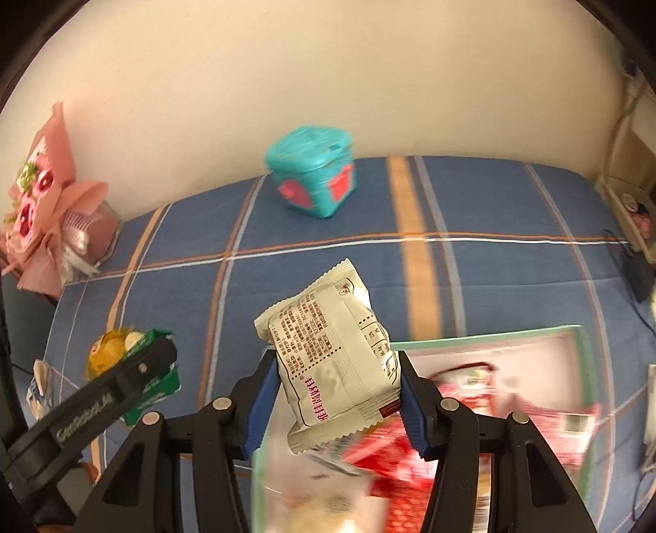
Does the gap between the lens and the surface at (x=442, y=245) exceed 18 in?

no

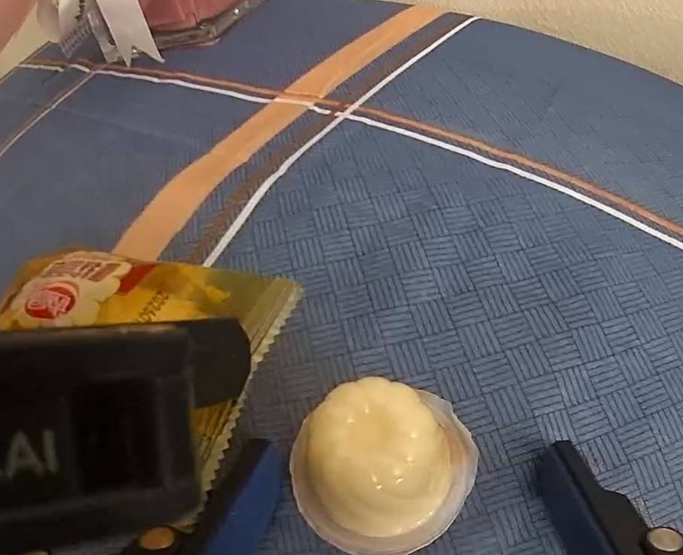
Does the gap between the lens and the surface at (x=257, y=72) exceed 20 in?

no

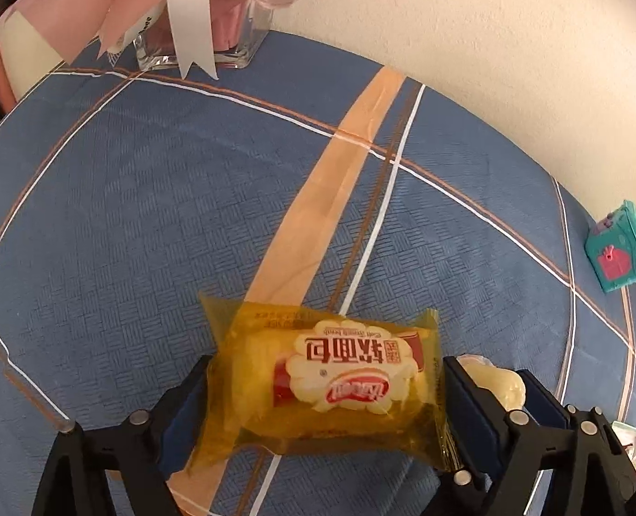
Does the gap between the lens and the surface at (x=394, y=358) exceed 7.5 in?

no

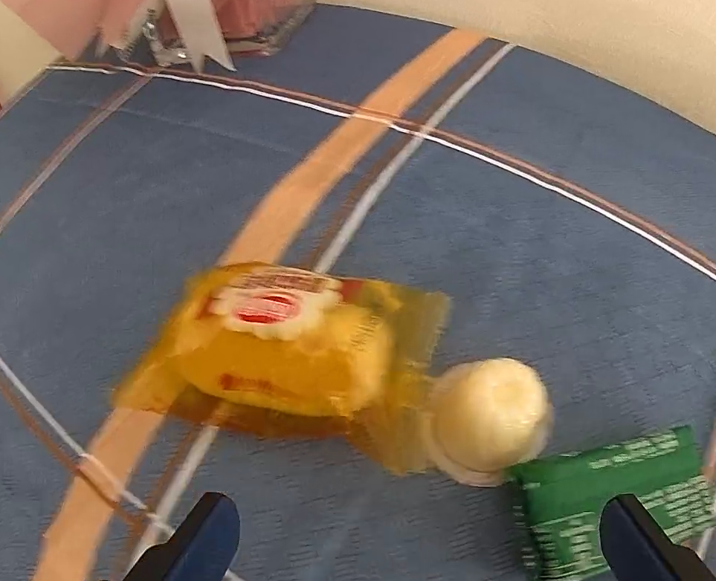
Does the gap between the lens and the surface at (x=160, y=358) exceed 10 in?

no

